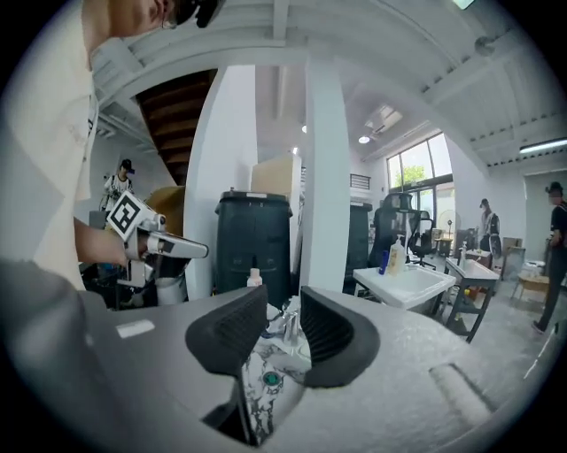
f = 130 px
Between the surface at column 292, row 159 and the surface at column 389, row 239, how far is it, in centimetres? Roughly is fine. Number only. 159
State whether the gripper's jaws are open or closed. Open, at least partly
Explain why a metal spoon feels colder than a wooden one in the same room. Metal conducts heat away from your hand faster than wood does, so it feels colder at the same temperature.
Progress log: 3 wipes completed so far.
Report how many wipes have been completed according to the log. 3 wipes
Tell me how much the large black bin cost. Can't tell from the photo
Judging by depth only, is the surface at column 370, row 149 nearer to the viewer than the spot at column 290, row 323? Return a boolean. false
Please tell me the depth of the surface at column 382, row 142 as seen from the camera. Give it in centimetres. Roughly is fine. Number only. 415
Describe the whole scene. A wide fisheye view shows two black gripper fingers over a grey surface, with a marbled black-and-white area between them. Behind it are a large black bin, white pillars, a white sink or basin and office chairs in a bright, high-ceilinged room. A person stands close by on the left, and other people are in the background.
